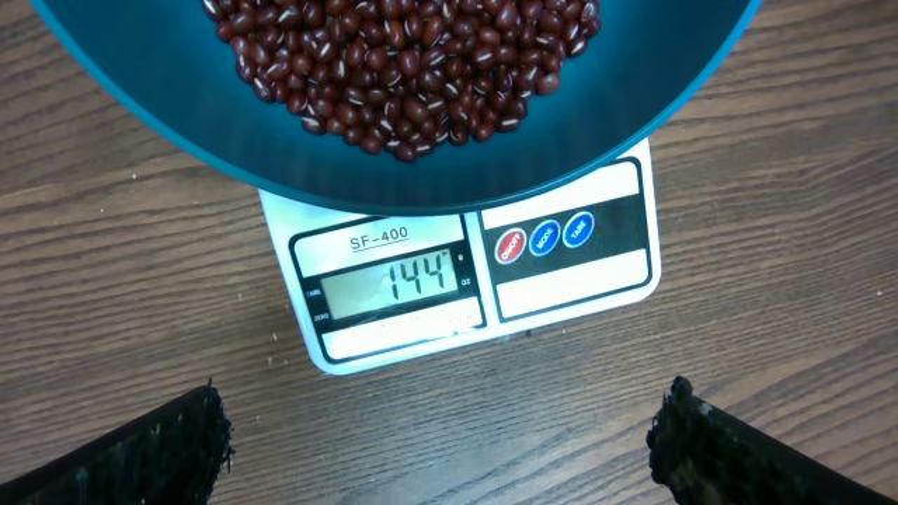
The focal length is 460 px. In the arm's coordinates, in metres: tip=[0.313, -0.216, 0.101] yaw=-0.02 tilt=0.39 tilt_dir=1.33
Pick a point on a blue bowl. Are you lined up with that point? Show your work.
Blue bowl: at (145, 44)
Spot straight below the gripper: (428, 317)
Offset right in the image ≈ -0.072 m
Offset up in the image ≈ 0.083 m
Image right, in the arm's axes = (cos(yaw), sin(yaw)) = (cos(-0.02), sin(-0.02)) = (1.000, -0.020)
Image up, in the arm's axes = (-sin(yaw), cos(yaw)) = (0.020, 1.000)
Move = offset right * image right + offset up * image up = -0.072 * (1.000, -0.020) + 0.083 * (0.020, 1.000) = (-0.070, 0.084) m
Goal = tip + move = (0.313, -0.216) + (-0.070, 0.084) = (0.243, -0.132) m
Distance to move = sqrt((-0.070)^2 + 0.084^2) = 0.109 m
Lined up (within 0.02 m)? 0.109 >= 0.02, so no
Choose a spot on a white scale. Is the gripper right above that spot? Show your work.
White scale: at (413, 286)
Spot straight below the gripper: (428, 317)
Offset right in the image ≈ -0.006 m
Offset up in the image ≈ 0.014 m
Image right, in the arm's axes = (cos(yaw), sin(yaw)) = (cos(-0.02), sin(-0.02)) = (1.000, -0.020)
Image up, in the arm's axes = (-sin(yaw), cos(yaw)) = (0.020, 1.000)
Move = offset right * image right + offset up * image up = -0.006 * (1.000, -0.020) + 0.014 * (0.020, 1.000) = (-0.006, 0.014) m
Goal = tip + move = (0.313, -0.216) + (-0.006, 0.014) = (0.307, -0.202) m
Distance to move = sqrt((-0.006)^2 + 0.014^2) = 0.015 m
Lined up (within 0.02 m)? 0.015 < 0.02, so yes
